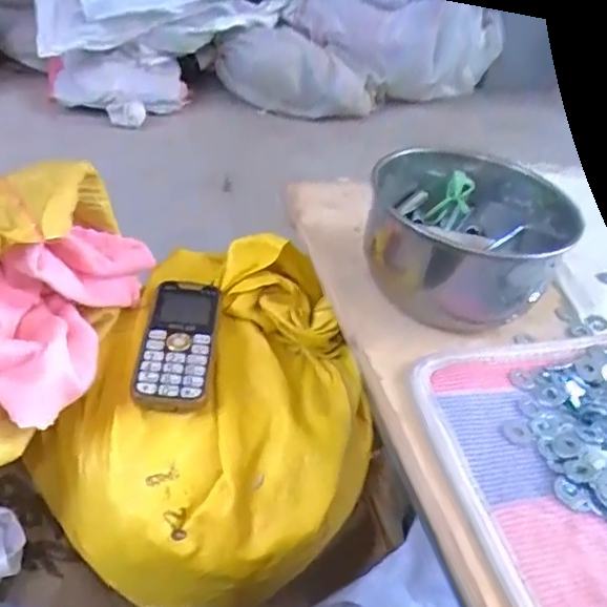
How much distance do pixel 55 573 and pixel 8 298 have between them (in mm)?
224

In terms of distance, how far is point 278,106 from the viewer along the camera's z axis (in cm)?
222.3

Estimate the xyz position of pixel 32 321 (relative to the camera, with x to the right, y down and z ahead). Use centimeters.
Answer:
(-21.8, 1.5, 48.1)

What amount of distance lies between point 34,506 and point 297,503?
0.728ft

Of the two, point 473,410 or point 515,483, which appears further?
point 473,410

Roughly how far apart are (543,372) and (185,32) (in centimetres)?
232.4

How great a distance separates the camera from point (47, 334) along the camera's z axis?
0.438 metres

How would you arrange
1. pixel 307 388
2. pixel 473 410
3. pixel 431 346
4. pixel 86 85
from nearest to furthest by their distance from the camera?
pixel 473 410, pixel 431 346, pixel 307 388, pixel 86 85

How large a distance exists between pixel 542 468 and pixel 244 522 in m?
0.208

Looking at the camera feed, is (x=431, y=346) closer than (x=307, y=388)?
Yes

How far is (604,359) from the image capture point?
1.527 ft

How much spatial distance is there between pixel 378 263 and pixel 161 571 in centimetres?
29.5

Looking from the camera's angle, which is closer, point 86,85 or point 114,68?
point 86,85

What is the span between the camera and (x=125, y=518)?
1.367 feet

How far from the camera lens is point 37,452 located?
18.24 inches

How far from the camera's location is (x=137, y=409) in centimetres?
45.0

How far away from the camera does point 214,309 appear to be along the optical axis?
53.1 centimetres

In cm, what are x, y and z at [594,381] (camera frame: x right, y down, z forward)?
(21.7, 5.8, 44.7)

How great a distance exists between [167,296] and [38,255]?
11.9cm

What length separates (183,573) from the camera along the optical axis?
42.6cm

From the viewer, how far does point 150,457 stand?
0.438 meters

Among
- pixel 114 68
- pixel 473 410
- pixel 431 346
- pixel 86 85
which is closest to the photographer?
pixel 473 410

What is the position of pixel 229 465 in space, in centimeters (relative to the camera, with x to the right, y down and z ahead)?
(-5.5, 12.0, 44.2)
